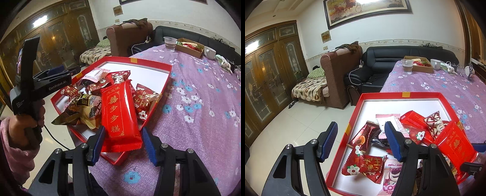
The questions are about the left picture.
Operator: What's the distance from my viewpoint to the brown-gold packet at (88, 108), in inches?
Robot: Close to 5.8 inches.
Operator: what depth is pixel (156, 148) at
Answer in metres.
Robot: That's 0.071 metres.
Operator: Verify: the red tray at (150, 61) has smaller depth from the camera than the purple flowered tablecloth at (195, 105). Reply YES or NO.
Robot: NO.
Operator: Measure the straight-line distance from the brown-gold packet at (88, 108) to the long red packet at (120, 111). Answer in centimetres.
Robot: Looks like 5.9 centimetres.
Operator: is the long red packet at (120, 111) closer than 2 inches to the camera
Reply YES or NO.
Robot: NO.
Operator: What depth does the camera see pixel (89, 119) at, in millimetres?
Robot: 144 millimetres.
